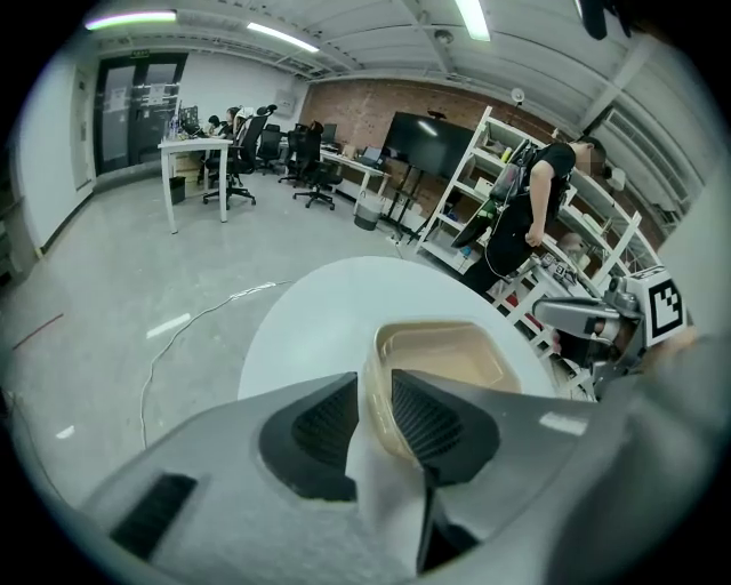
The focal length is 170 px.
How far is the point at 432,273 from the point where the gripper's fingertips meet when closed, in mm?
303

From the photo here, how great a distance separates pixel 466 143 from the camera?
153.1cm

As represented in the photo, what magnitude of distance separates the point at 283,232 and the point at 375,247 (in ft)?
3.24

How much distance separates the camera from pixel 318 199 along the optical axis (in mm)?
2593

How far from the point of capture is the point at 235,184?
6.896ft

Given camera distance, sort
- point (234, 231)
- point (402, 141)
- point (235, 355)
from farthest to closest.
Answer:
point (402, 141), point (234, 231), point (235, 355)

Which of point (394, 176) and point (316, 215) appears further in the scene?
point (394, 176)

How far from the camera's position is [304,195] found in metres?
2.54

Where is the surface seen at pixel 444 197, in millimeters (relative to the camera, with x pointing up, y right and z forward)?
(1049, 847, 1751)

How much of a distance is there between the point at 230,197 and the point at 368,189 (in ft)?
7.36

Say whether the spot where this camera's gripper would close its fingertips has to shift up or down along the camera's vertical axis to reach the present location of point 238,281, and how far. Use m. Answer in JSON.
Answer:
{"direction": "up", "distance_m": 0.098}

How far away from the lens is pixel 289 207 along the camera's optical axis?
2014 mm

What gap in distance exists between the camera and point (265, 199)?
78.06 inches

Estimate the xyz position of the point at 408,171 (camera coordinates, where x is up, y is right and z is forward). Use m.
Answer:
(1.653, 0.531, 2.140)

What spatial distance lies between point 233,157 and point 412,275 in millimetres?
2234

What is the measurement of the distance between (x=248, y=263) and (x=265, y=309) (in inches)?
17.83

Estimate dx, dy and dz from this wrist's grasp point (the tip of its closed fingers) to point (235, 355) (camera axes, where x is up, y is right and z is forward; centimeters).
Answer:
(-25.6, -62.7, 53.6)

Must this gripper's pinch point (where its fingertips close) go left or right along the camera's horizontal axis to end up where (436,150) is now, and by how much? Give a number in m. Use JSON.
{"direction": "right", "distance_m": 0.829}

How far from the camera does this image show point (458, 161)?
5.538 ft

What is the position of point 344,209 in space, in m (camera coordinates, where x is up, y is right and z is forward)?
(1.266, -0.420, 2.599)

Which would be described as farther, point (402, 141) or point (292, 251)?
point (402, 141)

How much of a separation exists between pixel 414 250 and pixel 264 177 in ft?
10.60

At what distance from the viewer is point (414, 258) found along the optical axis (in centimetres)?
205.6

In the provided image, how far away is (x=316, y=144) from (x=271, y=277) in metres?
2.15

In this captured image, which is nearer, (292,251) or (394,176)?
(292,251)

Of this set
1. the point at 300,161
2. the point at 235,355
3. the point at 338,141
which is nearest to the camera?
the point at 235,355

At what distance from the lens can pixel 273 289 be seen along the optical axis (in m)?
1.00
